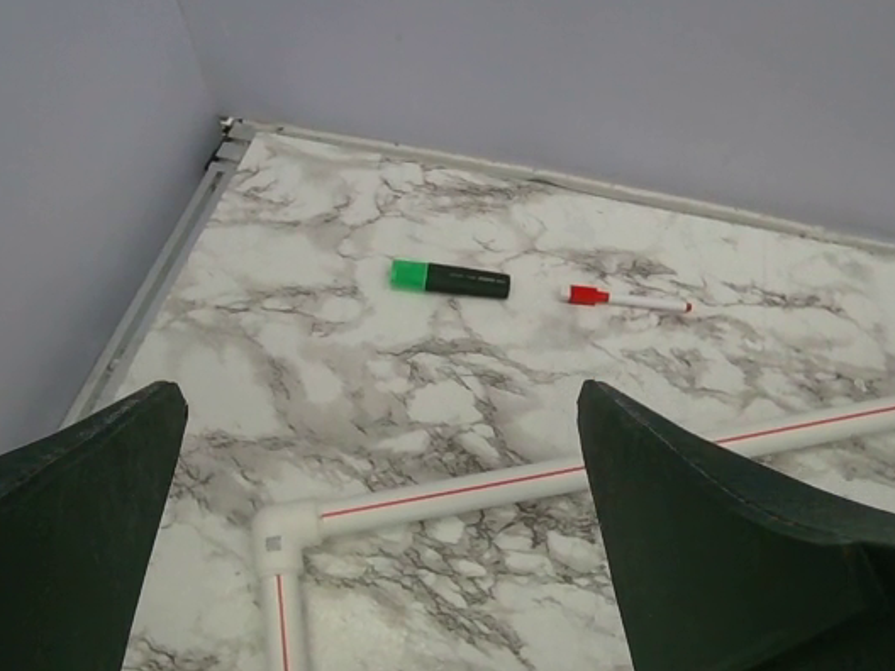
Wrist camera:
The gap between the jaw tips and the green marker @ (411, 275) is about 43.8 centimeters.
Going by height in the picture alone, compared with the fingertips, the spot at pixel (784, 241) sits higher.
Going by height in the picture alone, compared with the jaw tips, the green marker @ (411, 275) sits higher.
